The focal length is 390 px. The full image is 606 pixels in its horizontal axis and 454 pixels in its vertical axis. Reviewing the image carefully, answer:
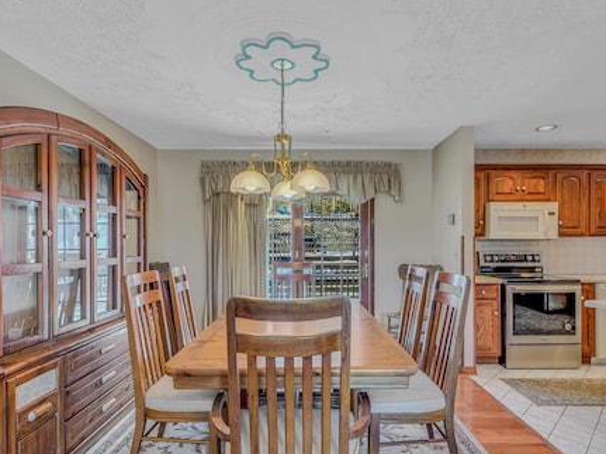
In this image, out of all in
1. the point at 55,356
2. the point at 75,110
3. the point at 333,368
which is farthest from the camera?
the point at 75,110

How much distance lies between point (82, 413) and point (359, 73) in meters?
2.68

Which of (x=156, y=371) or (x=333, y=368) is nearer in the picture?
(x=333, y=368)

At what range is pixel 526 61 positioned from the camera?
2.39 m

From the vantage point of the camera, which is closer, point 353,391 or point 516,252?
point 353,391

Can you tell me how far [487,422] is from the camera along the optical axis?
272cm

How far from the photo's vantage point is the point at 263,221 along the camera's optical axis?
4579 mm

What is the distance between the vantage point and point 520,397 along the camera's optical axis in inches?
126

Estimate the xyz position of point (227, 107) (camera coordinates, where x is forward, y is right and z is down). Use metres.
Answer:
(3.17, -0.60, -0.94)

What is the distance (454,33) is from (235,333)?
73.0 inches

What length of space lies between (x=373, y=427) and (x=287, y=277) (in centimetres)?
172

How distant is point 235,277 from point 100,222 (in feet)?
6.17

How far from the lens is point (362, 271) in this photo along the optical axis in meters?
4.79

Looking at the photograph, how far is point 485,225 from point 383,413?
3112 millimetres

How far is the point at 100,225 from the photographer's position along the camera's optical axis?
9.43 ft

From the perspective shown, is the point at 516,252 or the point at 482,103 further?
the point at 516,252

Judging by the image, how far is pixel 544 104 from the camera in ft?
10.4

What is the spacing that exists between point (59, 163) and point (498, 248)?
14.4 feet

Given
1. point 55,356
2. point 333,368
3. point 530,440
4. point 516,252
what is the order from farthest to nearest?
point 516,252
point 530,440
point 55,356
point 333,368

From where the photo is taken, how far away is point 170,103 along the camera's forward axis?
3111 mm

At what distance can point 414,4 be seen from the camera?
1.82 metres

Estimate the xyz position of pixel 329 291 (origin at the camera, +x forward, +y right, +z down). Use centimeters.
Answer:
(483, 33, 81)

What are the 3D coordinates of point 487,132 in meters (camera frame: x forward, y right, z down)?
(3.97, 1.84, -0.93)
